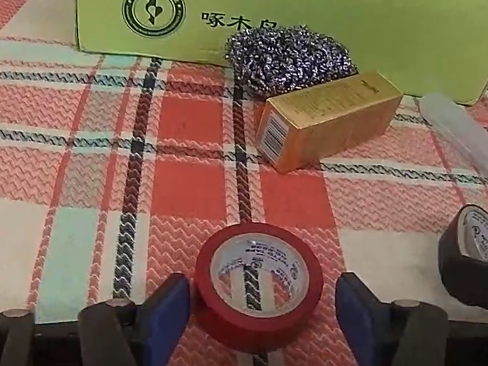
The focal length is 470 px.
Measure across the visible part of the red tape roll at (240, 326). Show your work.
Actual span ≈ 4.8 cm
Opposite edges: (258, 223), (258, 352)
Apparent span = 352 - 223 = 129 px
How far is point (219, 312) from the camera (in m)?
0.148
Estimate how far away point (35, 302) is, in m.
0.151
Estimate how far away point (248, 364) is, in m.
0.155
